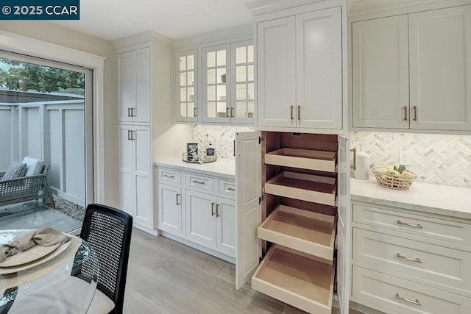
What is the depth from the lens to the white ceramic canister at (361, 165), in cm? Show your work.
Opposite edges: (363, 152), (360, 179)
True size across the view ≈ 26.2 cm
Apparent size = √((363 - 360)² + (179 - 152)²) = 27 px
Focal length ≈ 240 px
Depth = focal length · true size / apparent size = 240 · 26.2 / 27 = 232.9 cm
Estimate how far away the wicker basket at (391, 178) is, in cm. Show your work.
Opposite edges: (371, 169), (416, 178)
True size across the view ≈ 37.5 cm
Apparent size = √((416 - 371)² + (178 - 169)²) = 46 px
Depth = focal length · true size / apparent size = 240 · 37.5 / 46 = 195.7 cm
